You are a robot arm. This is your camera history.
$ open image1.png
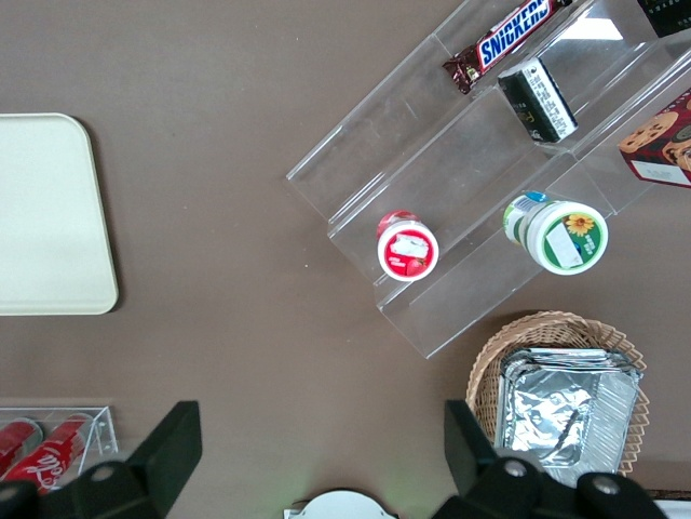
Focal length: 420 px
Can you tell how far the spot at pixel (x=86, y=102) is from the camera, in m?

0.506

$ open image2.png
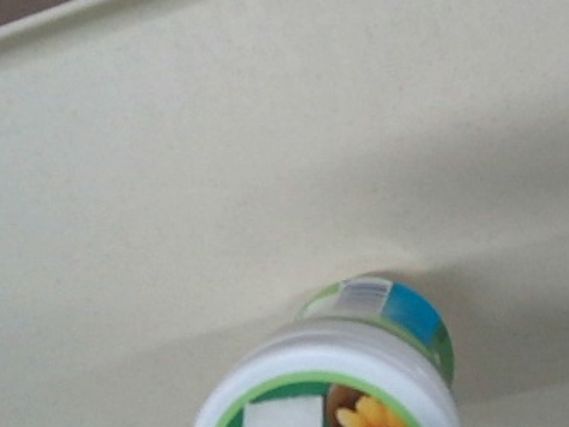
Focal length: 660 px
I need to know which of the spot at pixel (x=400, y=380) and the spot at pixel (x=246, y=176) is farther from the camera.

spot at pixel (x=246, y=176)

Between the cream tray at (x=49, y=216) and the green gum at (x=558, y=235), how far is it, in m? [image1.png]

0.603

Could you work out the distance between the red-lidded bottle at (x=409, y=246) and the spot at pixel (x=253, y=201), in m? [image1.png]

0.248

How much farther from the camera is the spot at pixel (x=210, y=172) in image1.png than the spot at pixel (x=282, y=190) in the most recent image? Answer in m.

0.314

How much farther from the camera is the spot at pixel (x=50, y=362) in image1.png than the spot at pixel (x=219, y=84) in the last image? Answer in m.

0.396

